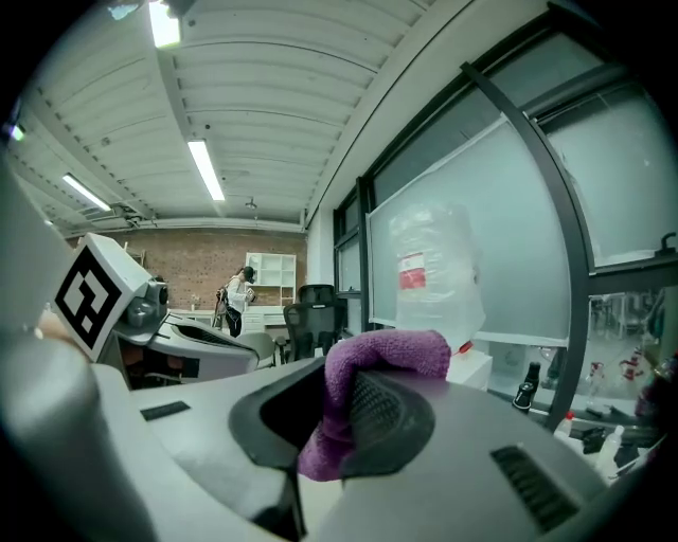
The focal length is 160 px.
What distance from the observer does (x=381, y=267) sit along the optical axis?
161.7 cm

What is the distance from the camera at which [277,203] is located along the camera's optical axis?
9.520ft

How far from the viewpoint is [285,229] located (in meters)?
3.327

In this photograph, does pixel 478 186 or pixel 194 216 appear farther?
pixel 194 216

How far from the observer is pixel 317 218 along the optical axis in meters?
2.903

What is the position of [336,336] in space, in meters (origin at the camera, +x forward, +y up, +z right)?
(1.364, -0.522, -0.024)

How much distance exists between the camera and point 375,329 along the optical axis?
172.2cm

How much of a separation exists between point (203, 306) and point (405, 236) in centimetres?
378.0

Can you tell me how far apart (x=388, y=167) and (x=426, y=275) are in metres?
1.753

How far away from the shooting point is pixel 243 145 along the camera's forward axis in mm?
1496

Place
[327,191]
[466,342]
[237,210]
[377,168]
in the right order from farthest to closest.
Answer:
[237,210] → [327,191] → [377,168] → [466,342]

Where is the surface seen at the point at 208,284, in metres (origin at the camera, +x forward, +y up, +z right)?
(2.771, -0.147, -2.706)

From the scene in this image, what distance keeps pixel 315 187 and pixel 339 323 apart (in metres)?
2.341

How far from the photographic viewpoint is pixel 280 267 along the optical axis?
320.8 cm

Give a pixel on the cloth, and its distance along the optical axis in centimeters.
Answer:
(355, 351), 8.2 centimeters

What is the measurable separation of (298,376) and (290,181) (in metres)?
2.884

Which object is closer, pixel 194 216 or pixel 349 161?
pixel 349 161

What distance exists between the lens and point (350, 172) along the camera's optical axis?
188.9 centimetres

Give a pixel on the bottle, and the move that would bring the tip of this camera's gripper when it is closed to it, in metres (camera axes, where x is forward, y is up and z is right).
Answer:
(438, 274), offset (0.268, 0.059, 0.262)
